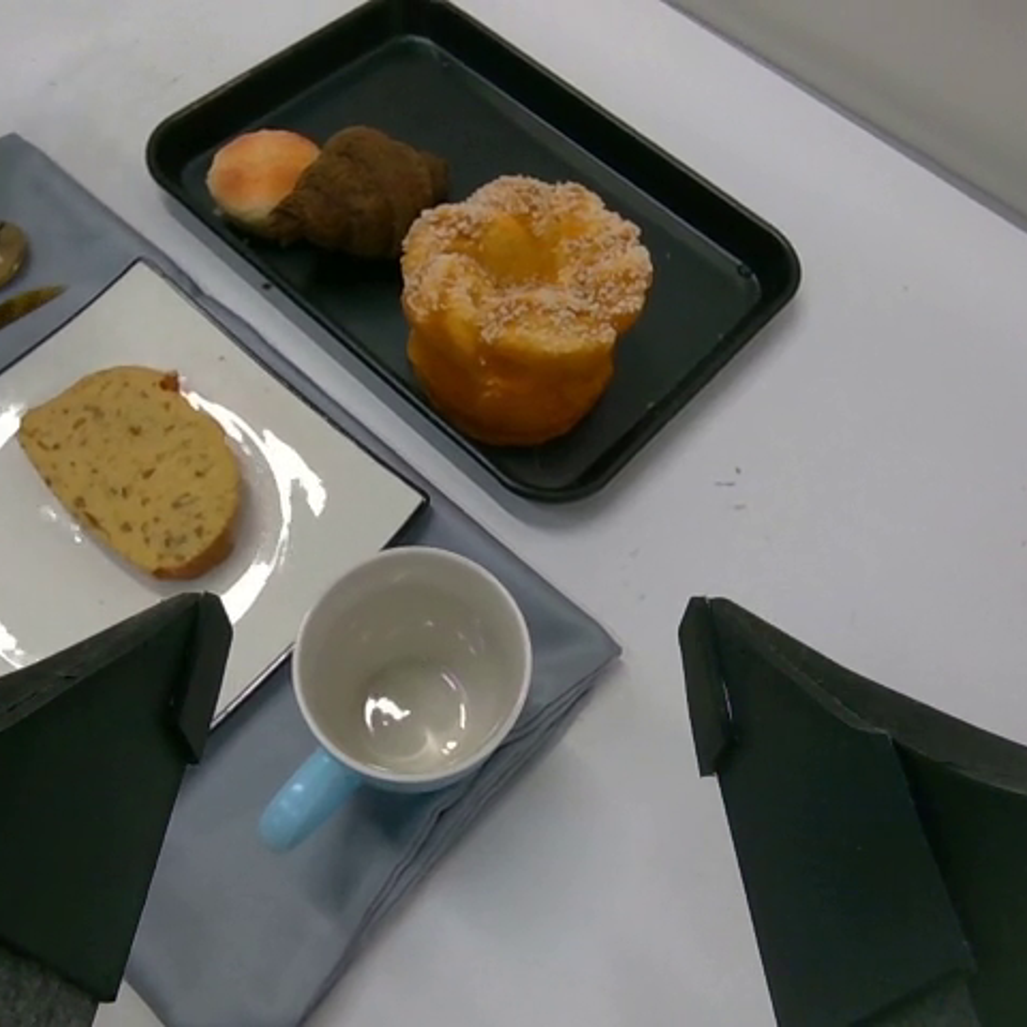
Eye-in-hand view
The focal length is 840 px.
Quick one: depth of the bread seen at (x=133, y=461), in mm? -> Close to 390 mm.
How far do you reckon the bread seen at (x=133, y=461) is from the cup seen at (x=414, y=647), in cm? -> Just about 15.9 cm.
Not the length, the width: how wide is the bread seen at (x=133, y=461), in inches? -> 2.9 in, roughly.
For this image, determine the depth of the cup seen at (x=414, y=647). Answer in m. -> 0.361 m or so.
